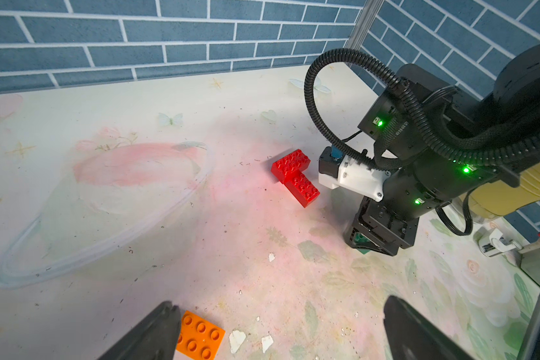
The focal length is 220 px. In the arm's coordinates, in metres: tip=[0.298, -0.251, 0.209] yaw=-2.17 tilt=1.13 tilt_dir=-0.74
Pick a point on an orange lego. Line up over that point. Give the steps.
Orange lego: at (201, 337)
Where the gripper would land: (232, 334)
Error right in the picture ≈ -0.032 m
Error up in the picture ≈ -0.004 m
Picture right, in the arm's axes = (cos(yaw), sin(yaw)) = (cos(-2.17), sin(-2.17)) = (-0.564, -0.826)
Picture up, in the arm's axes = (-sin(yaw), cos(yaw)) = (0.826, -0.564)
Move = error right × picture right + error up × picture up = -0.032 × (-0.564, -0.826) + (-0.004) × (0.826, -0.564) = (0.015, 0.029) m
Goal = tip + move = (0.298, -0.251) + (0.015, 0.029) = (0.313, -0.222) m
Distance to move = √(0.015² + 0.029²) = 0.033 m
Lined up to begin with (within 0.02 m)? 0.033 ≥ 0.02, so no
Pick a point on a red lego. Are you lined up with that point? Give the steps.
Red lego: at (287, 168)
Where the gripper would land: (232, 334)
Error right in the picture ≈ 0.057 m
Error up in the picture ≈ 0.204 m
Picture right, in the arm's axes = (cos(yaw), sin(yaw)) = (cos(-2.17), sin(-2.17)) = (-0.564, -0.826)
Picture up, in the arm's axes = (-sin(yaw), cos(yaw)) = (0.826, -0.564)
Move = error right × picture right + error up × picture up = 0.057 × (-0.564, -0.826) + 0.204 × (0.826, -0.564) = (0.136, -0.162) m
Goal = tip + move = (0.298, -0.251) + (0.136, -0.162) = (0.434, -0.413) m
Distance to move = √(0.136² + (-0.162)²) = 0.212 m
Lined up (within 0.02 m)? 0.212 ≥ 0.02, so no
